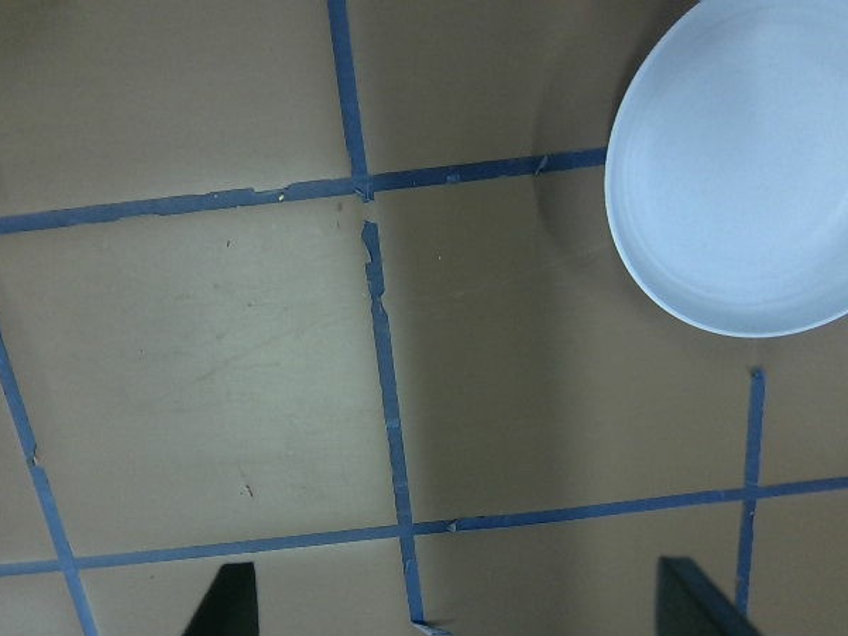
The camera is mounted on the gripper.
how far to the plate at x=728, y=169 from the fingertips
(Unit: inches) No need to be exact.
approximately 13 inches
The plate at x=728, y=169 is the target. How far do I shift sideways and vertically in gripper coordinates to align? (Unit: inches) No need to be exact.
7 inches right / 5 inches up
